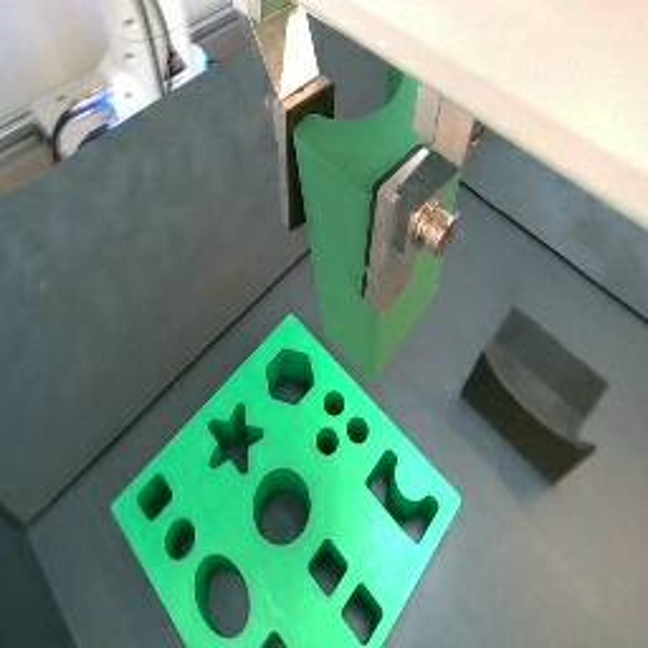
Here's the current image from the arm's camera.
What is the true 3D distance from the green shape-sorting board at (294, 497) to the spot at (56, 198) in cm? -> approximately 32.4 centimeters
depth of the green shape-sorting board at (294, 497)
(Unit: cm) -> approximately 41.0 centimeters
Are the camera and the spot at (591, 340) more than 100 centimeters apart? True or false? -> false
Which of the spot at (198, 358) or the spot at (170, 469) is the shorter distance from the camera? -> the spot at (170, 469)
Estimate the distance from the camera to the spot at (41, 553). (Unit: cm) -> approximately 38.3 centimeters
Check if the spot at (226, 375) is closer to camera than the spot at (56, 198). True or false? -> false
